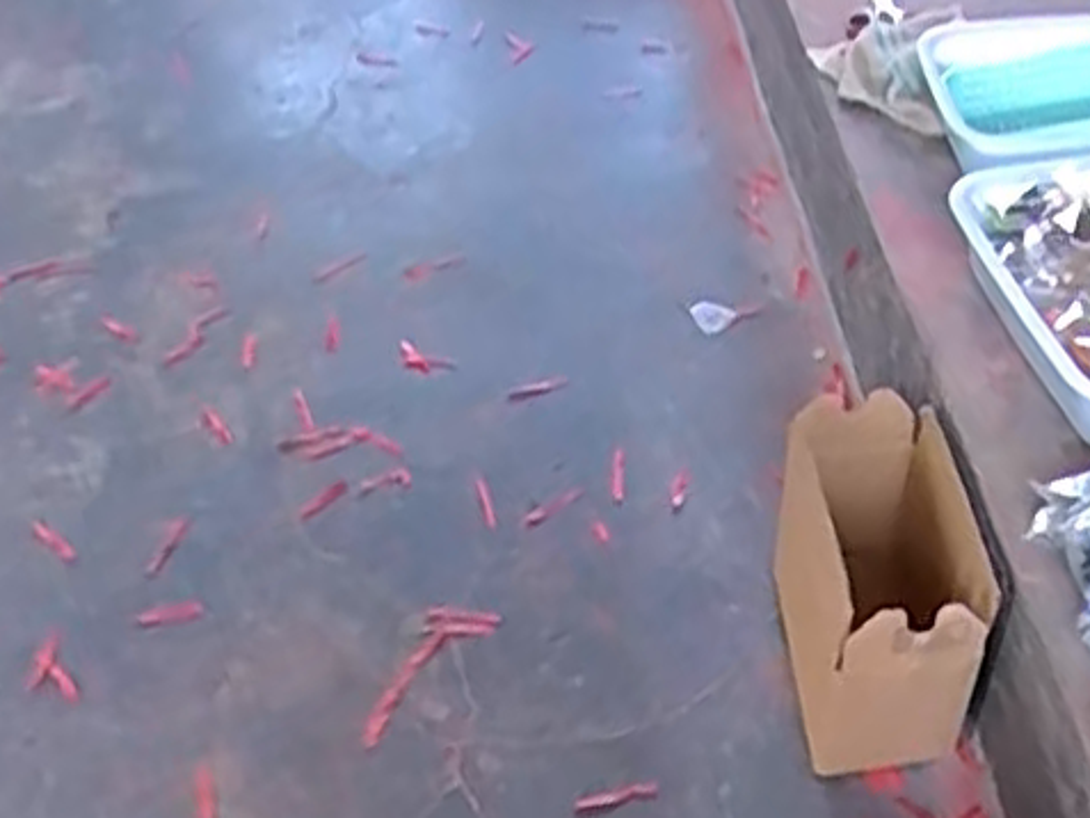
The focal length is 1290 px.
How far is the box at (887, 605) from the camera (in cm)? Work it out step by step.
Endpoints: (830, 394), (892, 769)
Physical size ≈ 28.0 cm
Apparent size = √((892 − 830)² + (769 − 394)²) = 380 px
Distance from the camera = focal length × physical size ÷ apparent size = 1290 × 28.0 ÷ 380 = 95.1 cm
